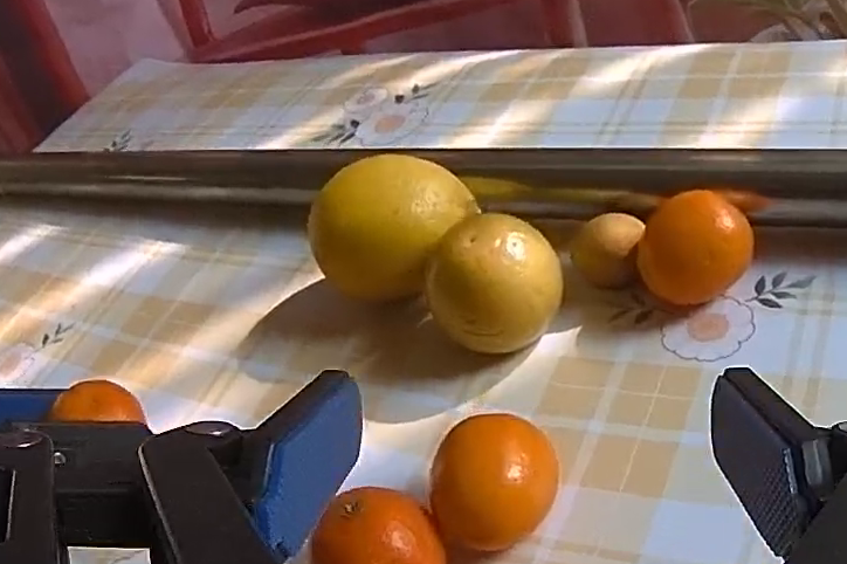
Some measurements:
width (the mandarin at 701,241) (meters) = 0.040
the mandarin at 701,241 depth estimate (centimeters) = 27.3
